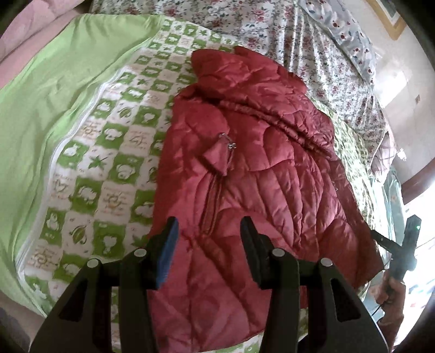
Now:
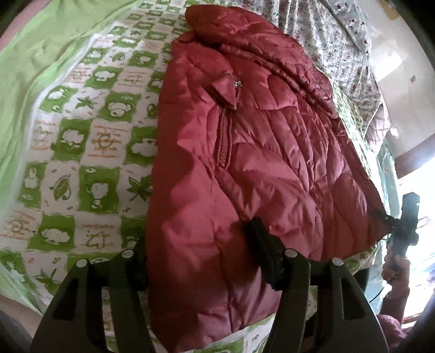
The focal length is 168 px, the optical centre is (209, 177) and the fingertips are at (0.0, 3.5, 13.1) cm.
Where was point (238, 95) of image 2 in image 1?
[230, 159]
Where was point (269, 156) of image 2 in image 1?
[252, 219]
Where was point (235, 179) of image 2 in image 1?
[218, 243]
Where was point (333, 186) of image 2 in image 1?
[322, 235]
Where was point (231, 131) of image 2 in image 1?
[219, 198]
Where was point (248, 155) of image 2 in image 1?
[231, 221]
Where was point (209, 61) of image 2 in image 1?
[206, 123]
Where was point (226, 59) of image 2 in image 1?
[224, 117]
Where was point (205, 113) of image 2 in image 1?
[194, 187]
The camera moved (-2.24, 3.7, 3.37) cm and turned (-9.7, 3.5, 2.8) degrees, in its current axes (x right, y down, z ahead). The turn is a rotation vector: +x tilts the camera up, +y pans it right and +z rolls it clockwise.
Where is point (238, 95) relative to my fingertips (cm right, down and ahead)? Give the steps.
Same point in image 1: (230, 159)
Lens distortion: too large to triangulate
Estimated depth ≈ 18.4 cm
Right of the camera ≈ 3.4 cm
Down from the camera ≈ -9.9 cm
From the fingertips = (right, down, depth) − fingertips = (3.4, -9.9, 18.4) − (0.0, 3.5, 13.1) = (3.4, -13.4, 5.3) cm
Between the fingers? no
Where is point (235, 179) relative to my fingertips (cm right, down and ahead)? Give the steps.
Same point in image 1: (218, 243)
Lens distortion: too large to triangulate
Estimated depth ≈ 13.9 cm
Right of the camera = (x − centre x) × depth / focal length = (235 − 209) × 13.9 / 168 = 2.2 cm
Down from the camera = (y − centre y) × depth / focal length = (179 − 177) × 13.9 / 168 = 0.2 cm
From the fingertips = (right, down, depth) − fingertips = (2.2, 0.2, 13.9) − (0.0, 3.5, 13.1) = (2.2, -3.3, 0.8) cm
Between the fingers? no
